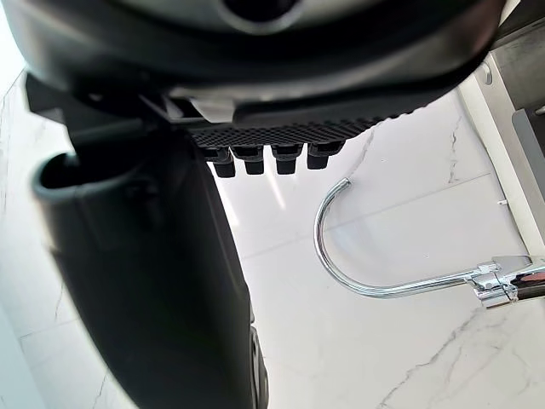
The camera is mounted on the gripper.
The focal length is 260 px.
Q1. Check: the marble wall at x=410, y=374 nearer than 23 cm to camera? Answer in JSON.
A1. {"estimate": false}

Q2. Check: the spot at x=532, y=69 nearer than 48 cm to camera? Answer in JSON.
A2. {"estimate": true}

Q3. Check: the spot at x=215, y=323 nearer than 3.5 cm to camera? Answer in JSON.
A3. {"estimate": false}

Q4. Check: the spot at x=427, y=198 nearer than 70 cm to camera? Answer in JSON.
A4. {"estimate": true}

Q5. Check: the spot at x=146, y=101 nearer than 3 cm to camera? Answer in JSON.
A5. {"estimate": false}

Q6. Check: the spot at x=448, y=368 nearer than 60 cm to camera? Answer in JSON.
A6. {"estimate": true}

